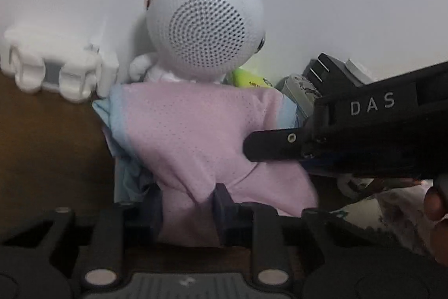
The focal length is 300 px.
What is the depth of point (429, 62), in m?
0.285
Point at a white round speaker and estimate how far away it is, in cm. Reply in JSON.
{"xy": [208, 22], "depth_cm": 16.2}
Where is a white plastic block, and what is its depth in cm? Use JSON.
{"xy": [54, 66], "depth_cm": 20.0}
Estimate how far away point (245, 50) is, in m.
0.179
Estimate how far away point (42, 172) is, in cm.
15.6
